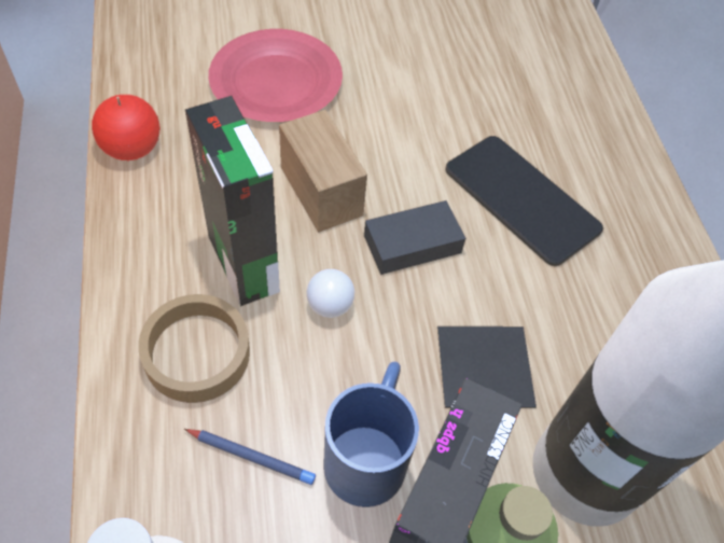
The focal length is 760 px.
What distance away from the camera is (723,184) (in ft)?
5.38

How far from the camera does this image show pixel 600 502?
1.815ft

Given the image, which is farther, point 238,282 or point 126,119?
point 126,119

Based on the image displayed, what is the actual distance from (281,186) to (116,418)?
0.28 metres

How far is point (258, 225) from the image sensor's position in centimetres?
59.9

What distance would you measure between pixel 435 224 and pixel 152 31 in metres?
0.42

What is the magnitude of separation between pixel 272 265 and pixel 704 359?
364 mm

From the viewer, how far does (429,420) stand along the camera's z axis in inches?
25.09

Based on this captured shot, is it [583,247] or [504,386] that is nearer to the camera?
[504,386]

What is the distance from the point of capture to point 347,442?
61.8cm

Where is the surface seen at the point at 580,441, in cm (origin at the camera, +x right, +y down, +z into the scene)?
(14.7, 11.5, 52.1)

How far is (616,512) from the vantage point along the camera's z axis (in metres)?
0.57

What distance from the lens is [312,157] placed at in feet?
2.31

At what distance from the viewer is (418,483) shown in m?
0.43

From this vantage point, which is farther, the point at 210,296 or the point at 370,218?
the point at 370,218

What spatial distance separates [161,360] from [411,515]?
1.026ft

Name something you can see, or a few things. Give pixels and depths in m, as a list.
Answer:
- box (236, 197): 0.560 m
- bottle (677, 378): 0.408 m
- ball (330, 293): 0.653 m

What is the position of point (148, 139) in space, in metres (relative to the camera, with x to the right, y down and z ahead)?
(-0.210, -0.130, 0.741)
